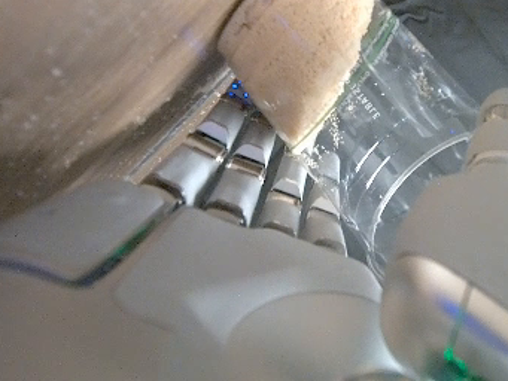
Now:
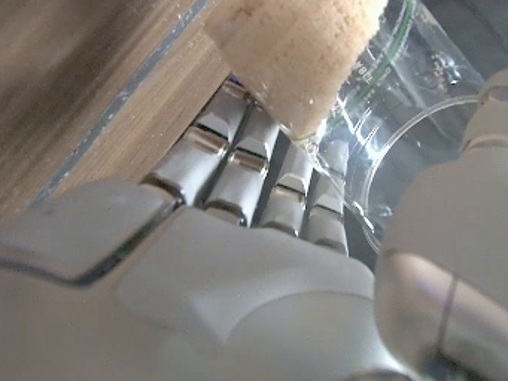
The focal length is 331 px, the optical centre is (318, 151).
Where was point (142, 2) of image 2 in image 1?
[154, 123]
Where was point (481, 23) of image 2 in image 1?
out of view
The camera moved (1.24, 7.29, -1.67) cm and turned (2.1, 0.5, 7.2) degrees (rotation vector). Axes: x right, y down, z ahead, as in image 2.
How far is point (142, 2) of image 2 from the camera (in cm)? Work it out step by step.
Match in image 1: (154, 123)
Lens distortion: small, but non-square pixels can throw off triangulation
Depth by eye ~ 16.7 cm
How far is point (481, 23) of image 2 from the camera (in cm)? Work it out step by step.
Match in image 1: out of view, so can't triangulate
Depth by eye ~ 59.1 cm
